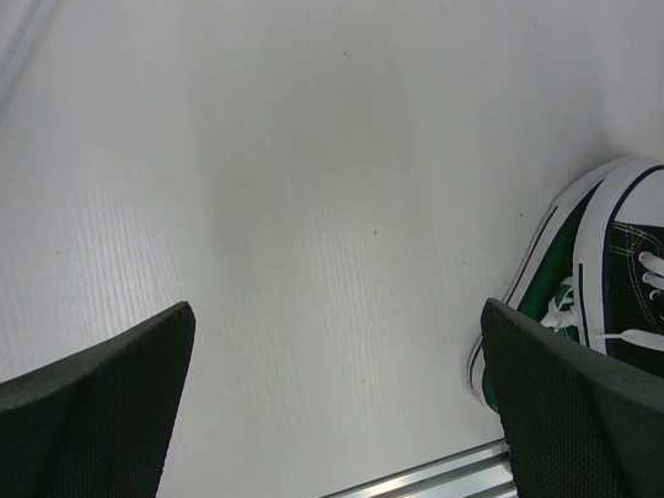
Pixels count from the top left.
which of the surface at (35, 401) and the surface at (207, 67) does the camera see from farther away
surface at (207, 67)
How far back from the surface at (84, 189) is the surface at (514, 22) along the optical axis, in cm?
6.8
How far back from the lens is the surface at (273, 343), in cm?
37.3
Judge whether the surface at (465, 336) lies more than 20 cm away from the camera.
Yes.
